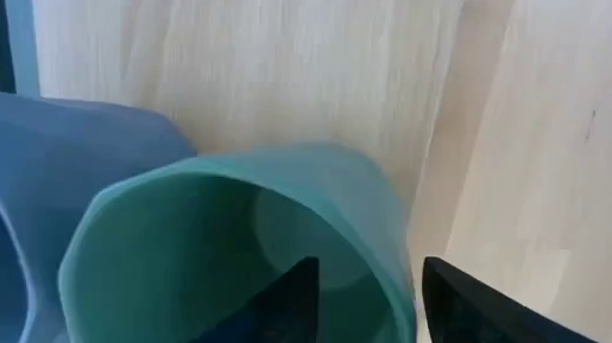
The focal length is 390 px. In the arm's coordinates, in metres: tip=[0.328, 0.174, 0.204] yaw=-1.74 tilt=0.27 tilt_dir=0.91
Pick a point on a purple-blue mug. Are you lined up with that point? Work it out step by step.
Purple-blue mug: pixel (21, 213)
Spot straight below the gripper: (409, 171)
Offset right in the picture ≈ -0.081 m
Offset up in the picture ≈ 0.021 m, after correcting for the viewing angle (in raw pixels, the point is below the landing spot)
Picture right, in the arm's axes = (cos(yaw), sin(yaw)) = (cos(-1.74), sin(-1.74)) = (-0.168, -0.986)
Picture up, in the arm's axes = (-sin(yaw), cos(yaw)) = (0.986, -0.168)
Move = offset right × picture right + offset up × picture up = -0.081 × (-0.168, -0.986) + 0.021 × (0.986, -0.168) = (0.034, 0.076) m
New position = tip + move = (0.328, 0.174) + (0.034, 0.076) = (0.362, 0.250) m
Distance to move = √(0.034² + 0.076²) = 0.083 m
Lined up (within 0.02 m)? 0.083 ≥ 0.02, so no
